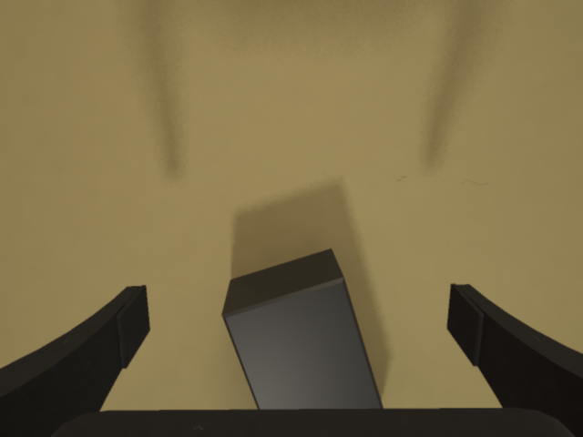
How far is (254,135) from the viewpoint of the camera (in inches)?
7.66

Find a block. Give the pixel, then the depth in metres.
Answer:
(300, 337), 0.175 metres

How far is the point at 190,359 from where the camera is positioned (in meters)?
0.219

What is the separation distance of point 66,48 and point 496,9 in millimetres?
182

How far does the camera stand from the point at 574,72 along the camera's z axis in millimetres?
194

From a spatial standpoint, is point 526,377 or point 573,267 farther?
point 573,267

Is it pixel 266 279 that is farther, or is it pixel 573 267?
pixel 573 267

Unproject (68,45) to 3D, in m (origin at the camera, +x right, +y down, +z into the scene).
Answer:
(-0.093, -0.072, 0.183)

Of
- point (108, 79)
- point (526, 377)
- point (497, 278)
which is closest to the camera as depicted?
point (526, 377)

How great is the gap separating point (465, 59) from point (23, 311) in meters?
0.235

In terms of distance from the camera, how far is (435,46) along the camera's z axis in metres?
0.189

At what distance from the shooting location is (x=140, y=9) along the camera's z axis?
181mm

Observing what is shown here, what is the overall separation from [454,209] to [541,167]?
4.4 cm

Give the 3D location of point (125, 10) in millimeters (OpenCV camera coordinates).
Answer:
(-69, -86, 181)

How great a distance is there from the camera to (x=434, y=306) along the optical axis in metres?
0.218

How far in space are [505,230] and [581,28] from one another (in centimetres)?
9.4

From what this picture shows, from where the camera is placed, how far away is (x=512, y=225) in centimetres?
21.0

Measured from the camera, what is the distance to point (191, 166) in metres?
0.197
